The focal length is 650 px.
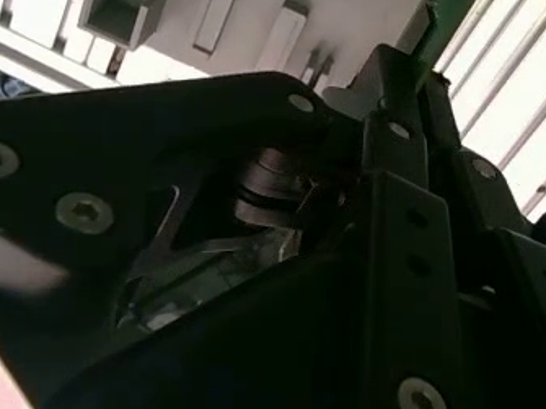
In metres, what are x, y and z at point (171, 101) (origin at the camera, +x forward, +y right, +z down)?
(0.099, -0.015, -0.016)

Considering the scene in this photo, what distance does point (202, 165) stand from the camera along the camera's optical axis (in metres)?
0.099

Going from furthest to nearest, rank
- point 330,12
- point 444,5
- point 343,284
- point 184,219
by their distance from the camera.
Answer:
point 330,12, point 444,5, point 184,219, point 343,284

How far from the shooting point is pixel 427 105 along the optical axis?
14.1 centimetres

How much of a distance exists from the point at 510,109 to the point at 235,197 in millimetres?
368

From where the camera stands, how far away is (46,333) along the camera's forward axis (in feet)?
0.244

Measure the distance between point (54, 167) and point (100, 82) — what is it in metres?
0.421

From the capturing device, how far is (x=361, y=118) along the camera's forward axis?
12.6 centimetres

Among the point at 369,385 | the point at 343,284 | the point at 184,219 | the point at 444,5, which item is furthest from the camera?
the point at 444,5

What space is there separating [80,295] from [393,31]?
0.367 meters

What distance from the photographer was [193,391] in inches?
2.59

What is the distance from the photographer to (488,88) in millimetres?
424

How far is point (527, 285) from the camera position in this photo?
87mm

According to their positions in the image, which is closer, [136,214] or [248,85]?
[136,214]

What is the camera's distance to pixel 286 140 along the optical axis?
0.354ft

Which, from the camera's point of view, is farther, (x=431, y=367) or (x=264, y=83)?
(x=264, y=83)

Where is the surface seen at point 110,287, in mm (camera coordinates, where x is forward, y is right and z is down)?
(74, -17, 9)

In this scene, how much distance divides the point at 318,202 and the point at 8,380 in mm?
59

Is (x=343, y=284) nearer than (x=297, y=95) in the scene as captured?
Yes

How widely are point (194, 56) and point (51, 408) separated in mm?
402

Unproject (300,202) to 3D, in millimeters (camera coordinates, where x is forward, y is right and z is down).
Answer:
(114, 5, 0)

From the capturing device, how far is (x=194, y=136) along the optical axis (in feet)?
0.314
